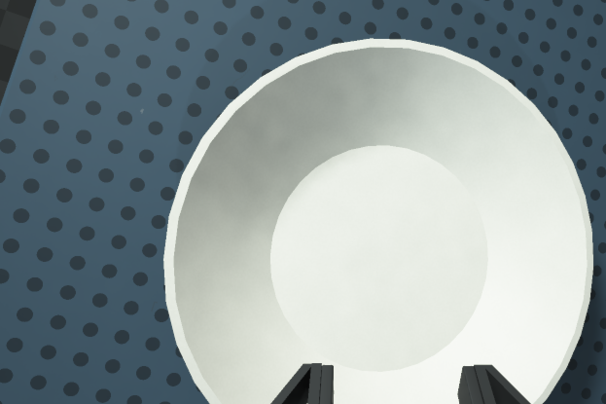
**4 cm forward along the gripper axis — would that still leave it short of the plate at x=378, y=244? (Y/N)**
Y

**Sideways distance, fingertips to pixel x=515, y=312, in cm?**
5.7 cm to the right

**Tell me the gap between the fingertips and pixel x=270, y=388. [cm]**
8.8 cm

**Are the gripper and the plate aligned to within 5 cm? (Y/N)**
Y

